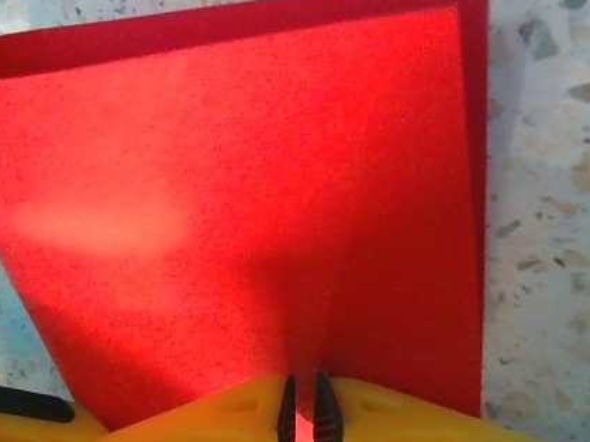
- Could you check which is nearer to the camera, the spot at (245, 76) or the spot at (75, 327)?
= spot at (245, 76)
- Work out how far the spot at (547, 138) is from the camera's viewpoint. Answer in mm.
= 63
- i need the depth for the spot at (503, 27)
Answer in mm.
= 62
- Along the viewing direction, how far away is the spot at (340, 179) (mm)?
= 74
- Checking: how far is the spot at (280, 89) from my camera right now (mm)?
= 72
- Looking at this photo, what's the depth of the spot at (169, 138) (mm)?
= 84
